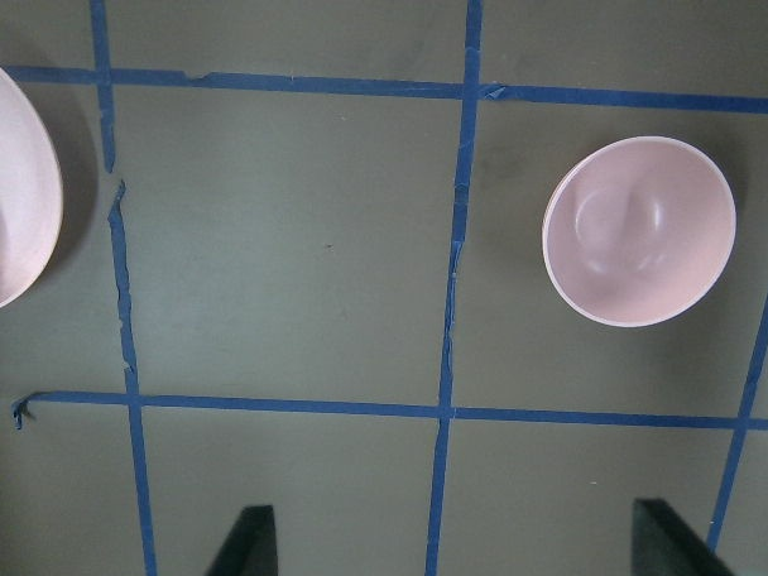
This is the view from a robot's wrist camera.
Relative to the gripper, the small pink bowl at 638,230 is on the right.
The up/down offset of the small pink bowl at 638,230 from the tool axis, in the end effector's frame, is 8 centimetres up.
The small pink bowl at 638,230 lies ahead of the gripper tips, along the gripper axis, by 26 centimetres.
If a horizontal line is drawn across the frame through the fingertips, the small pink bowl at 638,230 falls above it.
